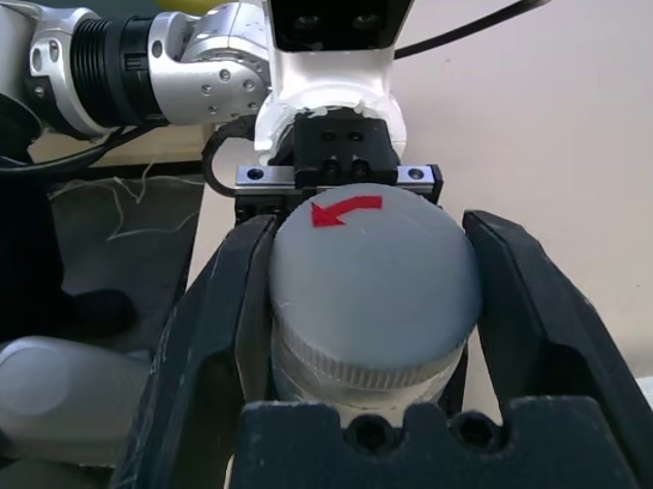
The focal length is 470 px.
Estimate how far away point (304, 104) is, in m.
0.178
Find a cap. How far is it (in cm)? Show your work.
Location: (371, 286)
Edges: (270, 296), (478, 311)
Apparent span = sqrt((478 - 270)**2 + (311 - 296)**2) = 209 px
Real span ~ 4.6 cm
Distance from the camera = focal length * real span / apparent span = 470 * 4.6 / 209 = 10.3 cm
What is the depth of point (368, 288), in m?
0.104
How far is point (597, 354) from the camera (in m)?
0.076
